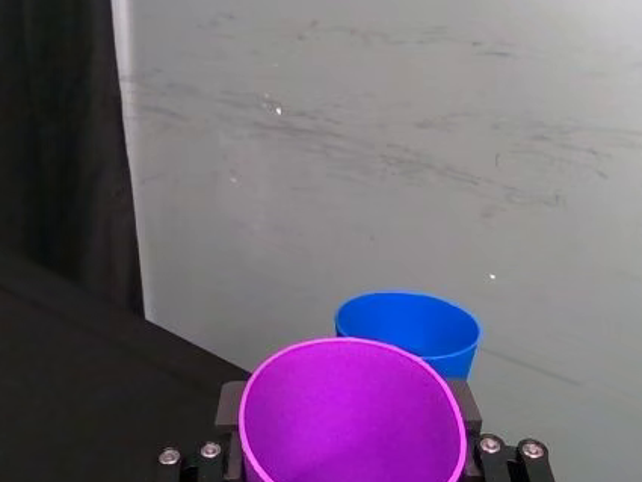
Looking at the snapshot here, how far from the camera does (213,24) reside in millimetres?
834

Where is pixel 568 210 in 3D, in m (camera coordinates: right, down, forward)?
(0.248, -0.031, 0.602)

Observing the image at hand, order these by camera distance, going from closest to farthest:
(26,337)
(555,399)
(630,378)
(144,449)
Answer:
(144,449) → (26,337) → (630,378) → (555,399)

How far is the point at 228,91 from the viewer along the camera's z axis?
85.2 centimetres

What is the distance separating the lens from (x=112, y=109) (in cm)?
93.4

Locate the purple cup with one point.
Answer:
(351, 438)

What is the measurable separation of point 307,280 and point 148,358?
13.31 inches

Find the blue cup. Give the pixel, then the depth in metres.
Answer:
[411,322], 0.297 metres

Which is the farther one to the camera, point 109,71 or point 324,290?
point 109,71

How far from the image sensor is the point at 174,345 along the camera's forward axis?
0.574m

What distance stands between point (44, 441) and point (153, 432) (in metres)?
0.078

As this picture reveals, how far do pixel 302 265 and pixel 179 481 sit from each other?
2.344 feet

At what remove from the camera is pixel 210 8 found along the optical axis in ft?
2.722

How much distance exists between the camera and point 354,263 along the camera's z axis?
31.14 inches

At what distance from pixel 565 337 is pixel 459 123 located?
254 millimetres

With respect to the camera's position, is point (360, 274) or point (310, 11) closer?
point (310, 11)

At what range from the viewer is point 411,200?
71.0cm

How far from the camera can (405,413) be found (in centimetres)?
16.2

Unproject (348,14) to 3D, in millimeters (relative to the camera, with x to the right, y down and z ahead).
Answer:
(32, -270, 696)
